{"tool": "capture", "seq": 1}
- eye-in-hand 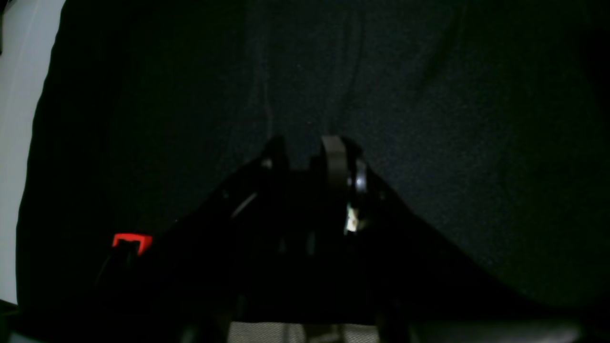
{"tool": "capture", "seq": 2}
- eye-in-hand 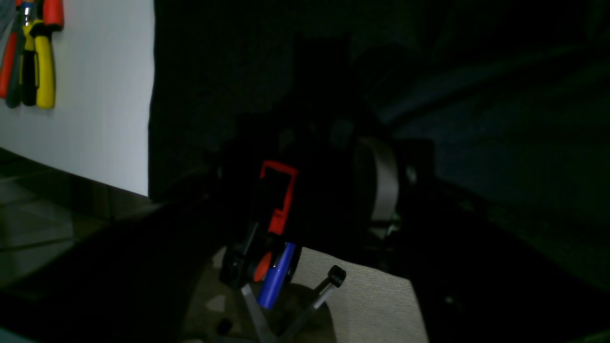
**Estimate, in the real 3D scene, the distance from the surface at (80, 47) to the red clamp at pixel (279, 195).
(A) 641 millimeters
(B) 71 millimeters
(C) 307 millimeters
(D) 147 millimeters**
C

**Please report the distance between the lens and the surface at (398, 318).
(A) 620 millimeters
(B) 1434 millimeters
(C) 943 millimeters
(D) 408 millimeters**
C

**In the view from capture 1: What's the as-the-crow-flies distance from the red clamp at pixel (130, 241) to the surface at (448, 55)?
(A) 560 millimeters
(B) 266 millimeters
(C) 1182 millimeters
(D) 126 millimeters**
B

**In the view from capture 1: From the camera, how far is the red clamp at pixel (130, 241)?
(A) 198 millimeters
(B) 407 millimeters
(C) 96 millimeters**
A

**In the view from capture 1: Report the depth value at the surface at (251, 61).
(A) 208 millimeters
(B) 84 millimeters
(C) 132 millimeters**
A

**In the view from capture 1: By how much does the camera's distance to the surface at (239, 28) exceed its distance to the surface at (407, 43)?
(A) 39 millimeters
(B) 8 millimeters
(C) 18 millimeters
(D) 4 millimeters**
A

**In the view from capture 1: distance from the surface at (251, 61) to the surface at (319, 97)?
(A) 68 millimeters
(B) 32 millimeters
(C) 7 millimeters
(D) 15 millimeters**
A

